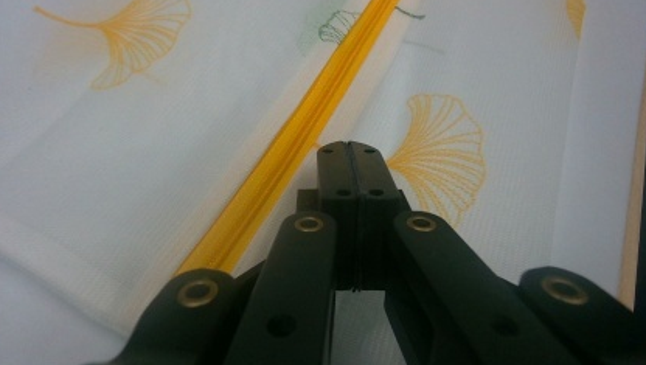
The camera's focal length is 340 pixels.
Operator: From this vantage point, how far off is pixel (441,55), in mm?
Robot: 145
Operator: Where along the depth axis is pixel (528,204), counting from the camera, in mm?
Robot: 118
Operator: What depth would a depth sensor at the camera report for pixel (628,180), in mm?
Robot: 127
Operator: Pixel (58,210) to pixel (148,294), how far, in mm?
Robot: 41
